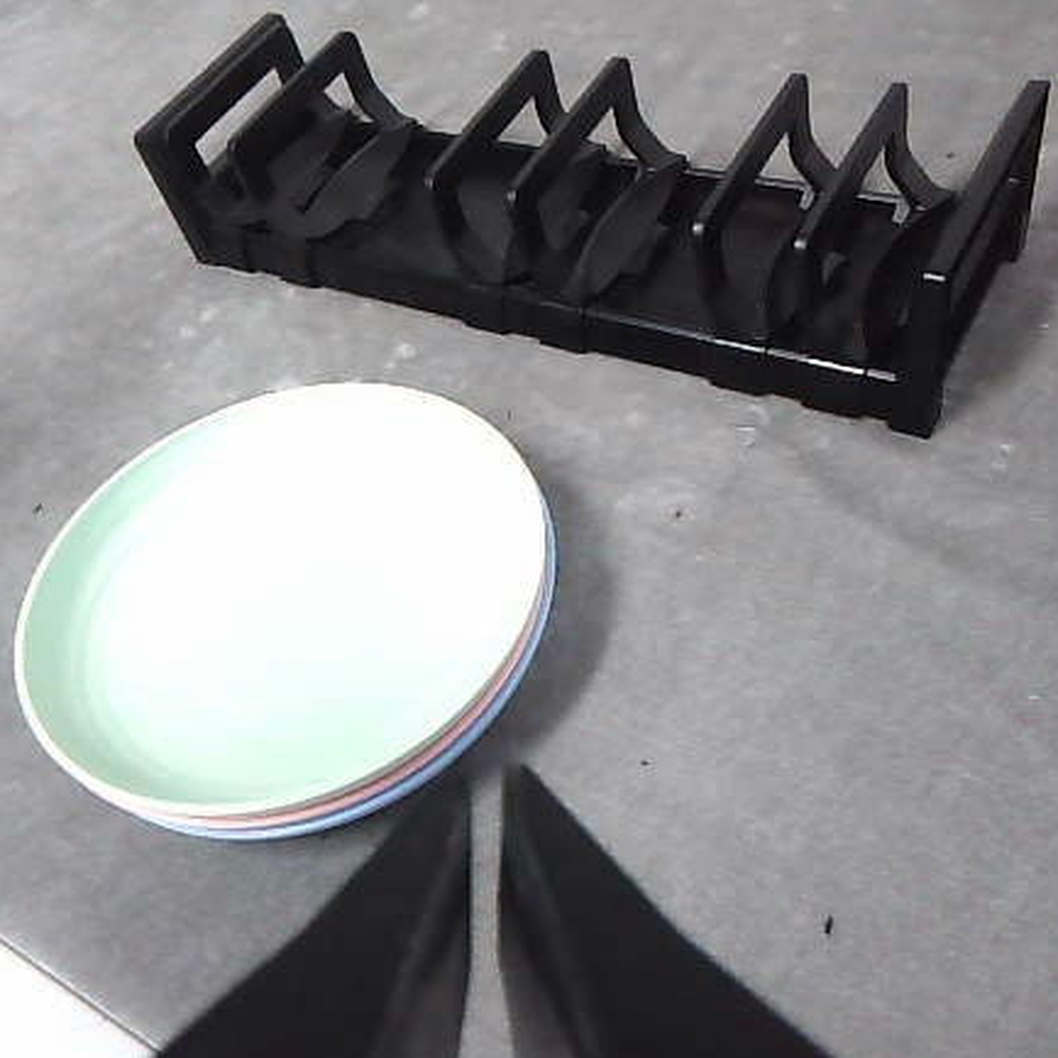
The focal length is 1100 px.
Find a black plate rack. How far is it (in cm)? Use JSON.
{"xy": [871, 304], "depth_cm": 44.3}
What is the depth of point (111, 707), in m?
0.42
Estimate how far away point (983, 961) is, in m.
0.31
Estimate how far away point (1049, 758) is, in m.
0.34
